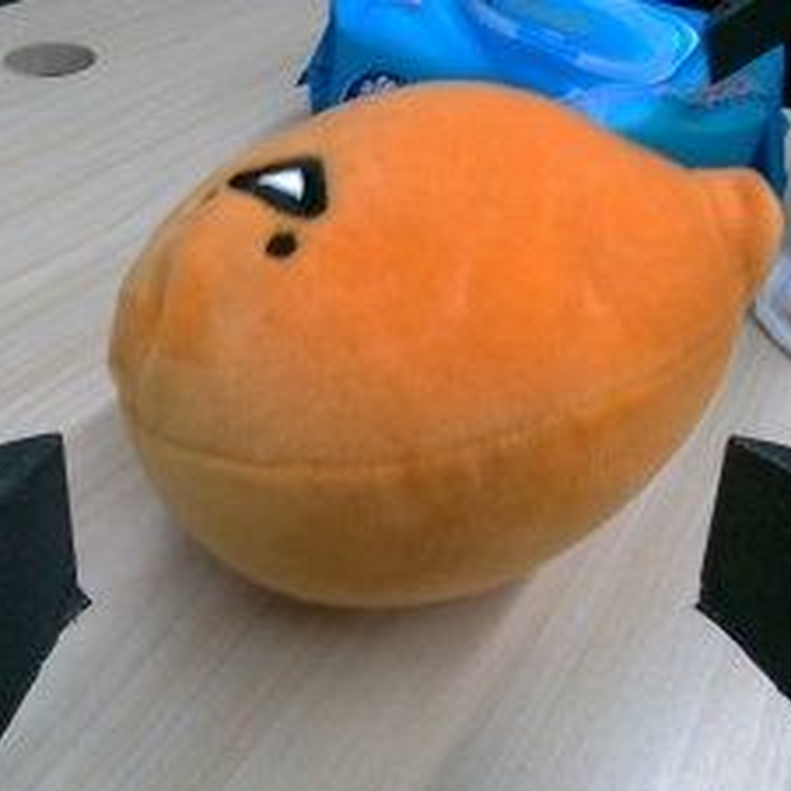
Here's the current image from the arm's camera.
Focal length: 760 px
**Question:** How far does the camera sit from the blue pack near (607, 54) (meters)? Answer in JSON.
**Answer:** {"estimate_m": 0.314}

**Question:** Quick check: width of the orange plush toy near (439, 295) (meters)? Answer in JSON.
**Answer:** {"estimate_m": 0.112}

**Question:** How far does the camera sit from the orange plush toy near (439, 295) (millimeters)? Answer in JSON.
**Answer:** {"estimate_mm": 127}

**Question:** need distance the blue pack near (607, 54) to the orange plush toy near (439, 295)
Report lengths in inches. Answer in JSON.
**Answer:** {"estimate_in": 9.8}

